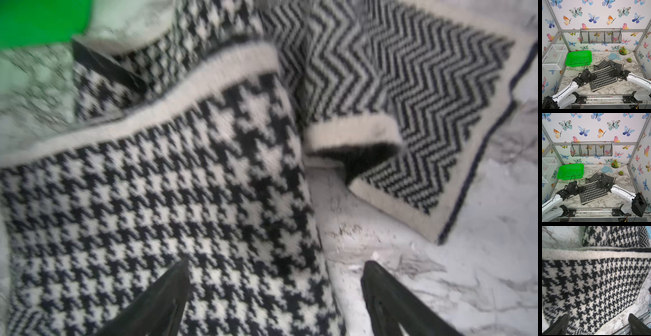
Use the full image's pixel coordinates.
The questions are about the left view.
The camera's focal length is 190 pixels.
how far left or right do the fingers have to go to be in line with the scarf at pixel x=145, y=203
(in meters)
Left 0.113 meters.

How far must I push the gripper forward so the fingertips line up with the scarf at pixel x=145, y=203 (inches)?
2.9 inches.

